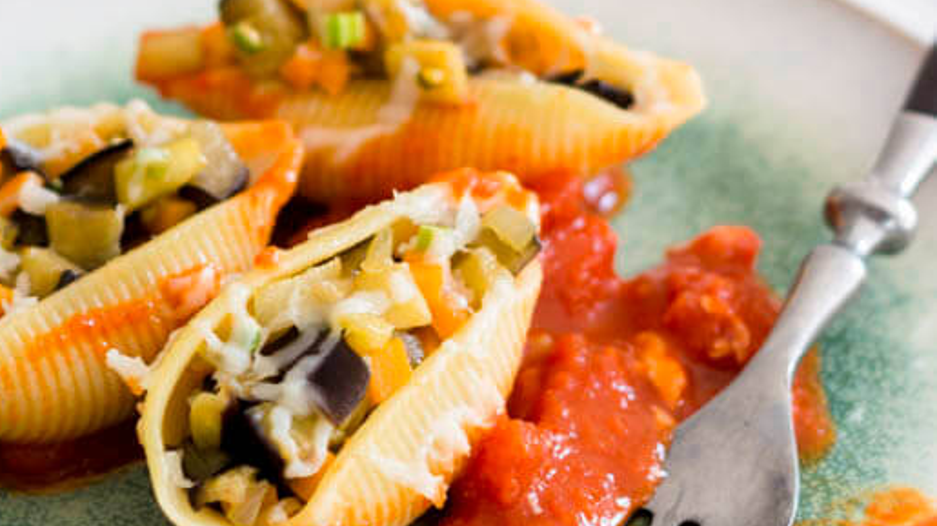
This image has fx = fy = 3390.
What's the range from the camera to the red tomato sauce @ x=595, y=404? A rough figure will do. -> 404 mm
The vegetable filling @ x=355, y=39 — depth? A rough figure will do. -> 429 mm
please estimate depth for the conchiglioni pasta shell @ x=483, y=126
A rough figure will do. -> 427 mm
Can you tell if pixel x=344, y=250 is more than 200 mm away from the camera? -> yes
Next, the distance between the vegetable filling @ x=355, y=39 and the red tomato sauce @ x=595, y=404. A rough figure will do. -> 58 mm
Tell me how far into the scene pixel x=150, y=148 sits, measured from the camera. A rough figure will do. -> 410 mm
